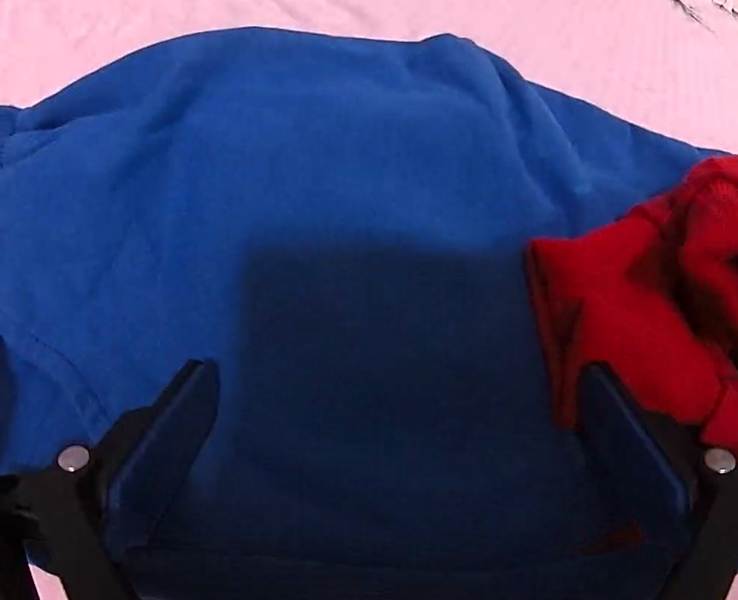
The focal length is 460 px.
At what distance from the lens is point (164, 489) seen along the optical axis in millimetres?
82

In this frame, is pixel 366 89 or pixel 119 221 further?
pixel 366 89

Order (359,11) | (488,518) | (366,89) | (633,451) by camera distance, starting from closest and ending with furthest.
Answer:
(633,451)
(488,518)
(366,89)
(359,11)

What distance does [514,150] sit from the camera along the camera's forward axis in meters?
0.132

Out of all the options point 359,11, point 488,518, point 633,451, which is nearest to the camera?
point 633,451

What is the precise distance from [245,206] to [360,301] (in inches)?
1.61

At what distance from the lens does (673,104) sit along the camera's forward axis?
0.197m

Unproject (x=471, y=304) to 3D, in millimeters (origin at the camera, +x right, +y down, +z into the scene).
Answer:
(27, 1, 117)

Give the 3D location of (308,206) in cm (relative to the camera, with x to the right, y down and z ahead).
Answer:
(-1.7, -2.5, 12.1)

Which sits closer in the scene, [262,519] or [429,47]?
[262,519]

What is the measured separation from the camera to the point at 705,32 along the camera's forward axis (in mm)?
247

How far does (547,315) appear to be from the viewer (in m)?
0.114

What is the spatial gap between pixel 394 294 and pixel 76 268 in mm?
88

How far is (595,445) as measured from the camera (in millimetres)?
95

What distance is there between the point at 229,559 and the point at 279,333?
6.0 cm

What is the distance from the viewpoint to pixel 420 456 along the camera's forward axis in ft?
0.342

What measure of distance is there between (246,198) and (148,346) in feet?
0.157

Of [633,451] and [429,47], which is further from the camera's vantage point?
[429,47]

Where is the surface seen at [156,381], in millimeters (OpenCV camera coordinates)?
(-54, 22, 107)

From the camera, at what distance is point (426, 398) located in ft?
0.357

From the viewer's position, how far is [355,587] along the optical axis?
0.297 ft

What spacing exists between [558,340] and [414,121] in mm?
77

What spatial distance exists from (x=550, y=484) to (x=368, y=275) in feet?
0.234
